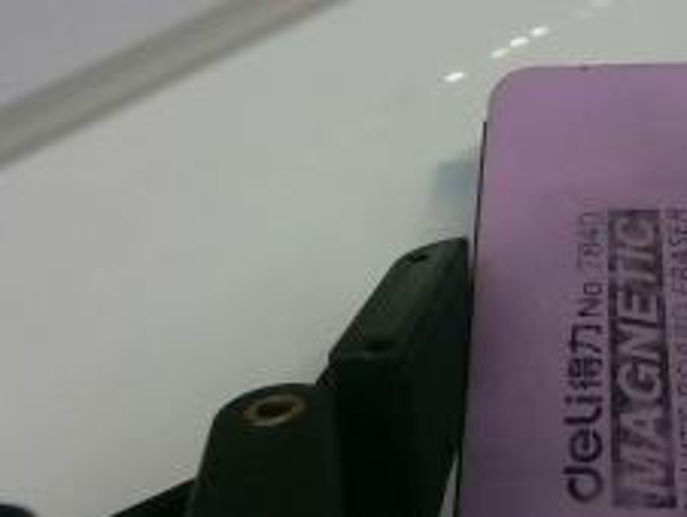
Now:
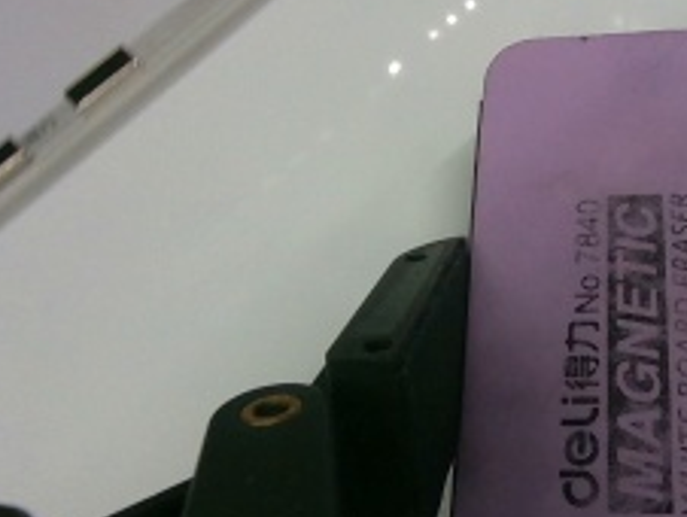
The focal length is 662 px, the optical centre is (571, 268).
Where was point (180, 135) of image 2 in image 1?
out of view
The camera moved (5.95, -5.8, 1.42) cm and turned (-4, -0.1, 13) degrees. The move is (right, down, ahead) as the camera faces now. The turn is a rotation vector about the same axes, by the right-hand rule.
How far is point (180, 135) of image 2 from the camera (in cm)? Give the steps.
Match in image 1: out of view, so can't triangulate
Depth ≈ 15.7 cm
